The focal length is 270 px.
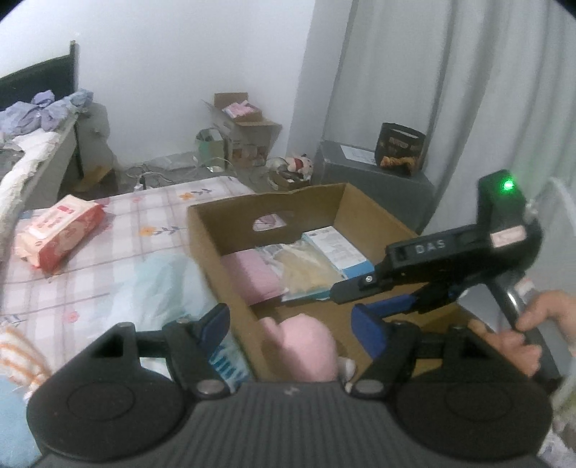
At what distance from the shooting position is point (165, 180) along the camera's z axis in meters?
1.47

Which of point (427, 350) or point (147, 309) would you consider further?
point (147, 309)

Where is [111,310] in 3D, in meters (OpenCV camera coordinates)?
(-0.182, 0.064, 0.215)

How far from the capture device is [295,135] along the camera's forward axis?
158.4cm

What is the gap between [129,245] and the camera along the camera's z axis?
0.40 meters

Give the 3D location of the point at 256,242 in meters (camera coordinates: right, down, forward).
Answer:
(-0.064, -0.006, 0.432)

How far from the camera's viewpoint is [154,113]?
1478 mm

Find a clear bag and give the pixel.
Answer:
(306, 274)

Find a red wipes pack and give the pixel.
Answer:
(58, 230)

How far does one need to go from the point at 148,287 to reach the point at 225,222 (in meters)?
0.17

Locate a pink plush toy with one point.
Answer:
[302,346]

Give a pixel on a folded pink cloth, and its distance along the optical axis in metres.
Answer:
(252, 274), 0.390 metres

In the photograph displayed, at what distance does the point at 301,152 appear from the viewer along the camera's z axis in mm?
1682

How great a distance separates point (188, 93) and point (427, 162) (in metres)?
1.55

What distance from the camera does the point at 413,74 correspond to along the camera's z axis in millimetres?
1076

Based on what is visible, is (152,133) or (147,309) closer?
(147,309)

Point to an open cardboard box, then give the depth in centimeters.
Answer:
(202,230), 29.1 centimeters

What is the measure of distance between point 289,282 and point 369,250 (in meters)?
0.14

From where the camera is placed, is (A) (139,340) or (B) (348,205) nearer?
(A) (139,340)

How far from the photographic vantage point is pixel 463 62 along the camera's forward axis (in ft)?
2.69

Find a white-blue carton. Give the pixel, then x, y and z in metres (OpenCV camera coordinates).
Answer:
(338, 248), at (0.072, 0.005, 0.453)

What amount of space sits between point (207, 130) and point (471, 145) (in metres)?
1.59

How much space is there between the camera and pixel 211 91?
62.96 inches
